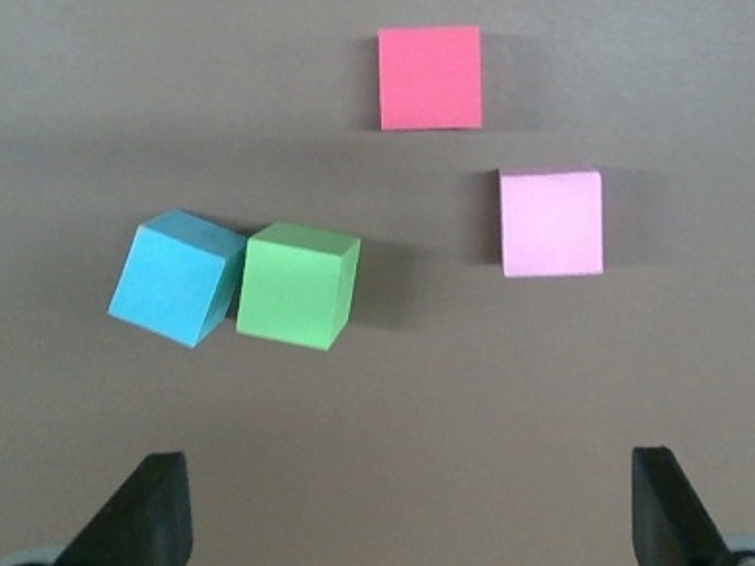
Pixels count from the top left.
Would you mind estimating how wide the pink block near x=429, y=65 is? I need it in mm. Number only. 60
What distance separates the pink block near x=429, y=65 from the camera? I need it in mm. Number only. 444
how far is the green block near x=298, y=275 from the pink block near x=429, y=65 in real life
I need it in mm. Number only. 149
